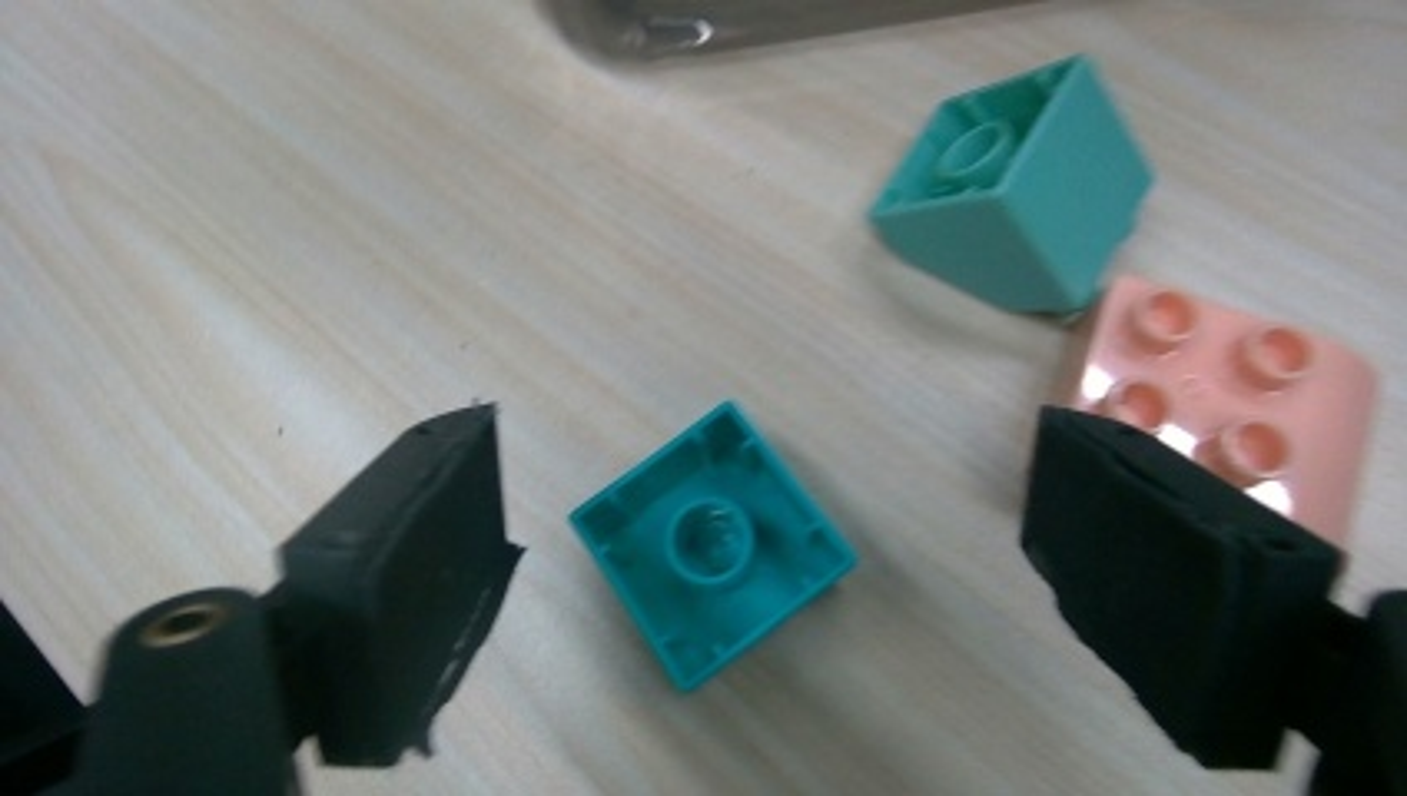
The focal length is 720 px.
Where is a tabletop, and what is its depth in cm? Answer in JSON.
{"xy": [303, 250], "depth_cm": 16.3}
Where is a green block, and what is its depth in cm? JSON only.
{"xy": [1010, 184], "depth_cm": 11.3}
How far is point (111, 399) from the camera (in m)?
0.156
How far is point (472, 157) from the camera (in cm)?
16.5
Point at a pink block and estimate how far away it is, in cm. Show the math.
Position in the image: (1232, 373)
Endpoints: (1094, 316), (1361, 455)
Apparent span = √((1361 - 1094)² + (455 - 316)²) = 301 px
Real span ≈ 4.4 cm
Depth = focal length × real span / apparent span = 720 × 4.4 / 301 = 10.5 cm
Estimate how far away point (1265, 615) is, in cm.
6.1
